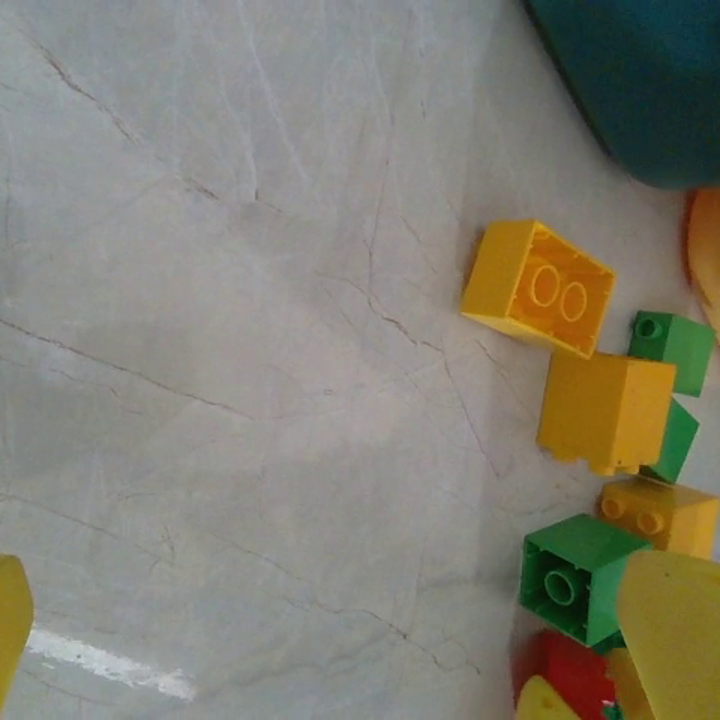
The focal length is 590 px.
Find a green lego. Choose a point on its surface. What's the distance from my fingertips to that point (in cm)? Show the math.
Where the fingertips would meet: pixel (323, 584), depth ≈ 9.3 cm
Green lego: pixel (575, 558), depth ≈ 21.9 cm
Ahead = object depth − fingertip depth = 21.9 − 9.3 = 12.6 cm
Right of the fingertips ≈ 9.5 cm
Down from the fingertips ≈ 3.8 cm
Total distance = √(ahead² + right² + down²) = √(12.6² + 9.5² + 3.8²) = 16.2 cm
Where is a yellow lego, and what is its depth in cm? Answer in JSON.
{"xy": [534, 288], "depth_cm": 19.2}
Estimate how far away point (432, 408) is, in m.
0.198
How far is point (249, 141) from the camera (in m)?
0.150
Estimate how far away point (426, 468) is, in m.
0.202
